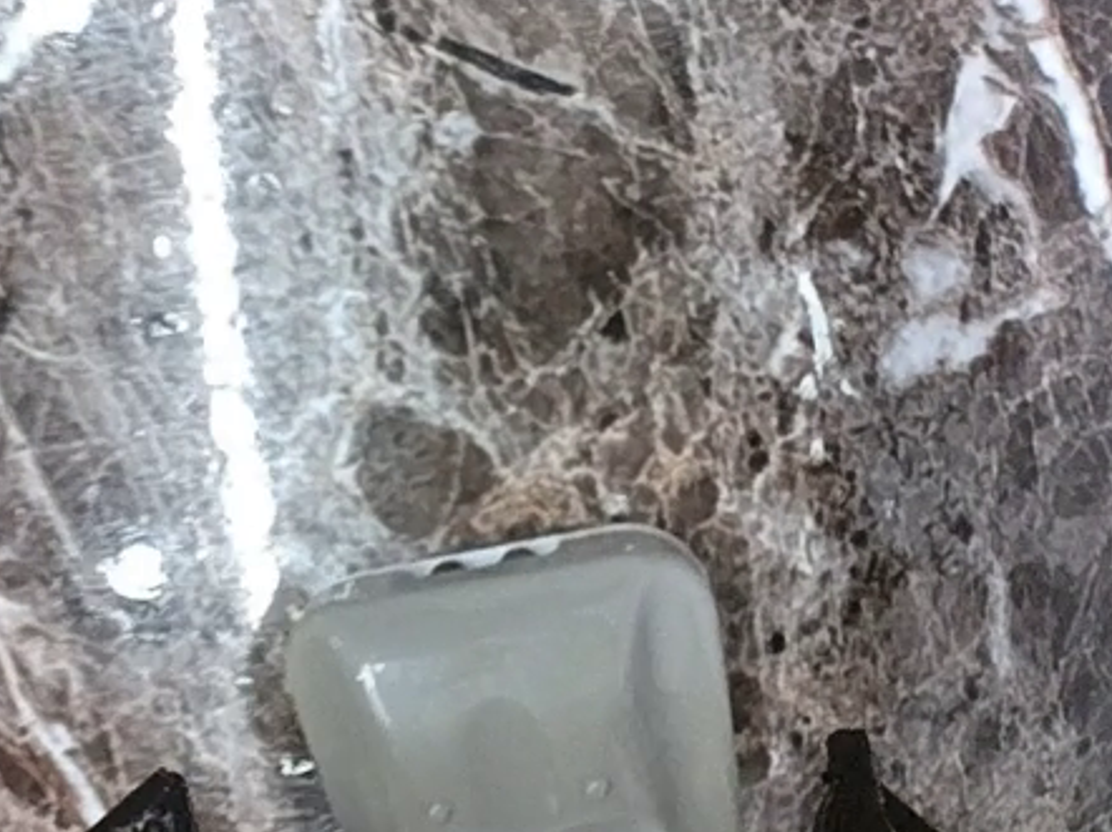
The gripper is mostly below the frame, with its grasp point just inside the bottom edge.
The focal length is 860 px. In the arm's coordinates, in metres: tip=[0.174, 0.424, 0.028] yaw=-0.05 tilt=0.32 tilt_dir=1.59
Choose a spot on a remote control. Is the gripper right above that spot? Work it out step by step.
Remote control: at (522, 775)
Where the gripper would land: (504, 823)
Gap right in the picture ~ 0.002 m
Gap up in the picture ~ 0.012 m
Picture right, in the arm's axes = (cos(yaw), sin(yaw)) = (cos(-0.05), sin(-0.05)) = (0.999, -0.050)
Picture up, in the arm's axes = (-sin(yaw), cos(yaw)) = (0.050, 0.999)
Move = gap right * picture right + gap up * picture up = 0.002 * (0.999, -0.050) + 0.012 * (0.050, 0.999) = (0.003, 0.012) m
New position = tip + move = (0.174, 0.424) + (0.003, 0.012) = (0.177, 0.436) m
Distance to move = sqrt(0.003**2 + 0.012**2) = 0.012 m
Lined up (within 0.02 m)? 0.012 < 0.02, so yes
